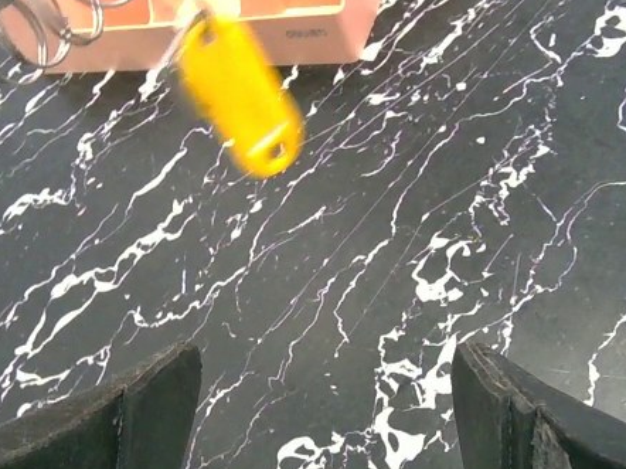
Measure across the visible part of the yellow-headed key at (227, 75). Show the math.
Real size ≈ 5.1 cm
Edges: (191, 22), (288, 167)
Size in pixels = sqrt((288 - 191)^2 + (167 - 22)^2) = 174 px
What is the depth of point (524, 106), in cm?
33.7
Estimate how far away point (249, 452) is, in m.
0.286
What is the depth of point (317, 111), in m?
0.387
